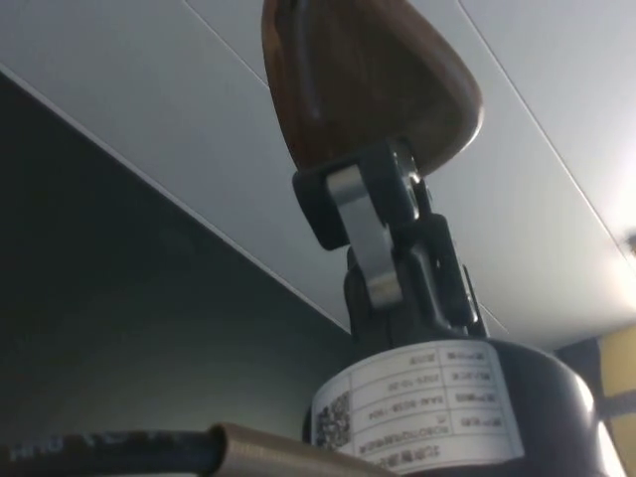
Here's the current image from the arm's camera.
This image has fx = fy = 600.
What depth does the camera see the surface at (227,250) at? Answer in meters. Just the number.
1.148
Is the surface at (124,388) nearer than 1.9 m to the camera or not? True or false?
True
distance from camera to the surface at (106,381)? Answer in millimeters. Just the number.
856
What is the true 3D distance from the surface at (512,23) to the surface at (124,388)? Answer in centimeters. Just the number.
72.2
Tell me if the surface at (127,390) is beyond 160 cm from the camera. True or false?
False
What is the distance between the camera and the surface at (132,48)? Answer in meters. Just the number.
0.834
